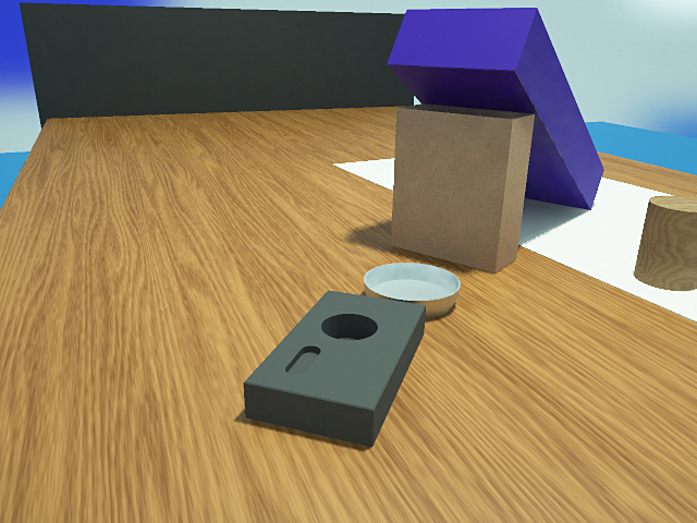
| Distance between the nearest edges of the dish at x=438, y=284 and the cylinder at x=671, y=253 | 5 in |
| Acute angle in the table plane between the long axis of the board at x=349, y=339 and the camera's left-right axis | 71° |
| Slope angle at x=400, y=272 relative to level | 75° |
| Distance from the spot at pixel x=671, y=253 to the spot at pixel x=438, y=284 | 5 in |
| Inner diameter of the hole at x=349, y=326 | 1 in |
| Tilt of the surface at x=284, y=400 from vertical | 0° |
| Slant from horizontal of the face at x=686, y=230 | 90° |
